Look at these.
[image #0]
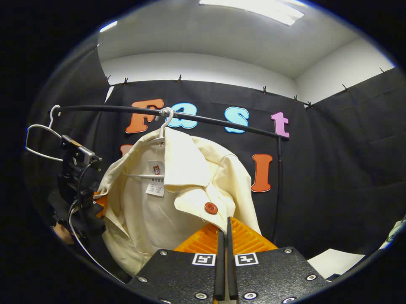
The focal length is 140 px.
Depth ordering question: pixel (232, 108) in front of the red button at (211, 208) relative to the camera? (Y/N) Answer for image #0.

N

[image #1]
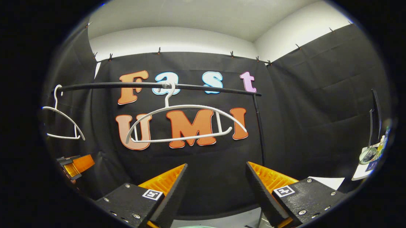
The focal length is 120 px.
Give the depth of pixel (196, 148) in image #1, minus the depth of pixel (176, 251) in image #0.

90.5 cm

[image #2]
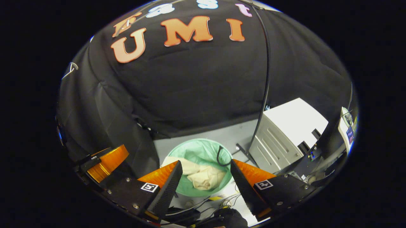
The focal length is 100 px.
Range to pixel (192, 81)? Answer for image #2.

85.8 cm

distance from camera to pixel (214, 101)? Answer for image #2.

103.6 cm

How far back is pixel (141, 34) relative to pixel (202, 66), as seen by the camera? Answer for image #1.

20.8 cm

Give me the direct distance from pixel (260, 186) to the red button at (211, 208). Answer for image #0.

97.7 cm

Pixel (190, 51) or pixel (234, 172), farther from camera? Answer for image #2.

pixel (190, 51)

